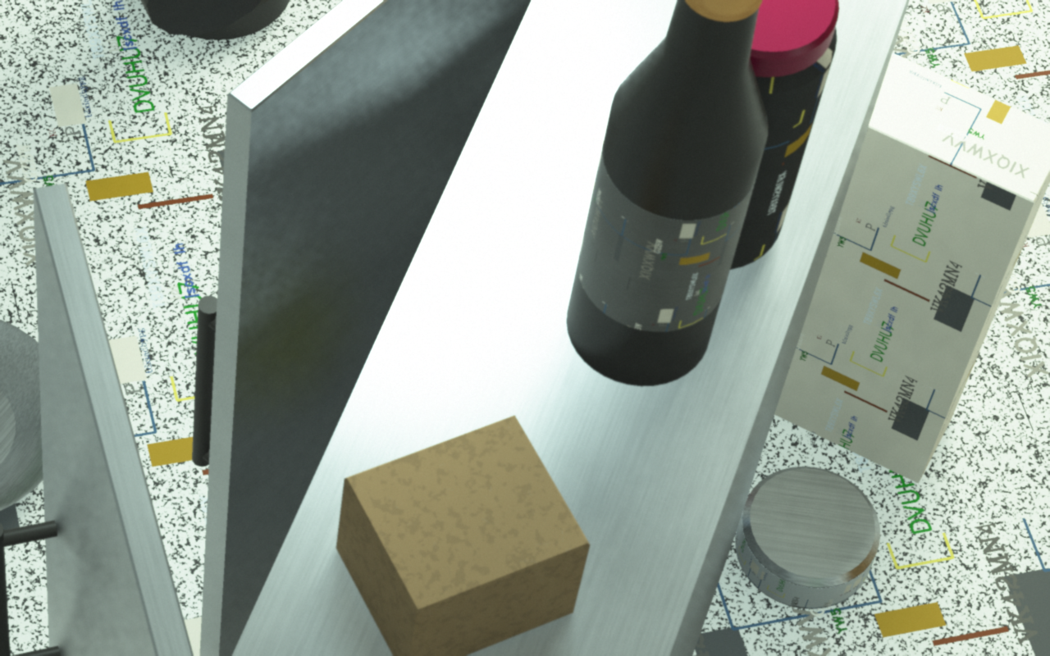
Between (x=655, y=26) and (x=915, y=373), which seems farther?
(x=915, y=373)

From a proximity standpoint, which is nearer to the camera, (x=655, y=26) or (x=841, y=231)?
(x=655, y=26)

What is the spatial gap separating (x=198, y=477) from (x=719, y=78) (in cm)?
84.1

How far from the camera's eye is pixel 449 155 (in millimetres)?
1543

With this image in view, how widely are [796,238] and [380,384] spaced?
0.194m

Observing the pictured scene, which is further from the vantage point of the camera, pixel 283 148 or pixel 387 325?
pixel 283 148

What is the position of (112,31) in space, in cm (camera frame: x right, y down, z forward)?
(-27.6, -19.8, 208.8)

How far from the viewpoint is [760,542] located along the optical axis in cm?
187.8

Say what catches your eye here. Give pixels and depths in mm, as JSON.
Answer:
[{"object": "can", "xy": [807, 537], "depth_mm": 1884}]

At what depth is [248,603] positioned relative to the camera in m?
1.714

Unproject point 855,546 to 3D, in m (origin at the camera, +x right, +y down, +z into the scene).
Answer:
(0.199, 0.132, 1.884)

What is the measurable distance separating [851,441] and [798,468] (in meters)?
0.059

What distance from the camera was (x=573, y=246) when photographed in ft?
4.275

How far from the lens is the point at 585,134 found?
133.7cm

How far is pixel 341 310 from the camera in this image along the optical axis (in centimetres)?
155.4

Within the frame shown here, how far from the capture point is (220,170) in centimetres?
203.3

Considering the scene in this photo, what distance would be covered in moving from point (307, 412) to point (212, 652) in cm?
19.6

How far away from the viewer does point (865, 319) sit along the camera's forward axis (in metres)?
1.856
